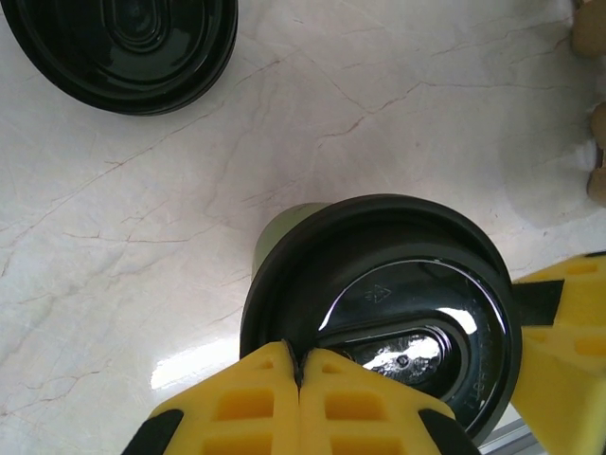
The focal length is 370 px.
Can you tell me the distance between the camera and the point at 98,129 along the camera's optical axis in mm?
182

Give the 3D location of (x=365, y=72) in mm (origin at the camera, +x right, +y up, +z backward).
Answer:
(37, 86, -203)

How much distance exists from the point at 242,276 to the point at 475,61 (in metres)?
0.183

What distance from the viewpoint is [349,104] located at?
205 mm

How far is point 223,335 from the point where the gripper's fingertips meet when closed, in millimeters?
131

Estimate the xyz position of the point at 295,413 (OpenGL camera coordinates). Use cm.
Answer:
(0.0, -3.1, -6.3)

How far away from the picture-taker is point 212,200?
0.199 metres

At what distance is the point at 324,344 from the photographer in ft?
0.297

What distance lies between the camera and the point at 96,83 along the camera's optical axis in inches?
6.13

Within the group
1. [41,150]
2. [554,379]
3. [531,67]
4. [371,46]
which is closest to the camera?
[554,379]

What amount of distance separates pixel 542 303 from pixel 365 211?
0.091m

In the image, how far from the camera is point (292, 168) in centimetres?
20.5

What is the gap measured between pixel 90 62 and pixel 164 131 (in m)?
0.043

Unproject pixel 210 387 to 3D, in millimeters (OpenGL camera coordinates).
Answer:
(-17, -30, -71)

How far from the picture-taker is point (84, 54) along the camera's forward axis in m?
0.163

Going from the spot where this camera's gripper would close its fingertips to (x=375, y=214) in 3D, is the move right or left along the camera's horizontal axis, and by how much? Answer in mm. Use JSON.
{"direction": "right", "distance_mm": 20}

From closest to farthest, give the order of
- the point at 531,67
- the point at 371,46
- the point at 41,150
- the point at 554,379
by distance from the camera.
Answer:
the point at 554,379 → the point at 41,150 → the point at 371,46 → the point at 531,67

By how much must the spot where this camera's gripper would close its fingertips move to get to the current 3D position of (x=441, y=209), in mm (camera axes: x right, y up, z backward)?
(40, 40, -12)

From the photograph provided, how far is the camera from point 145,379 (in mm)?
210

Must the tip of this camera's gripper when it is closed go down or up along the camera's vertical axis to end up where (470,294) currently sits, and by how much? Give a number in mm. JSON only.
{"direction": "up", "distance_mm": 17}

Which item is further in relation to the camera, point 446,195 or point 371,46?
point 446,195

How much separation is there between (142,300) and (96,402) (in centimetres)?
6.5

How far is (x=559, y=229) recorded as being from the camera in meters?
0.248

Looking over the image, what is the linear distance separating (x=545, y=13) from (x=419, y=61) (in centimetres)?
8.5

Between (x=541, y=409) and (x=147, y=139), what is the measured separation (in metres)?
0.192

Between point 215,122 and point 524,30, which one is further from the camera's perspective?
point 524,30

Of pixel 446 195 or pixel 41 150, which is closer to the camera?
pixel 41 150
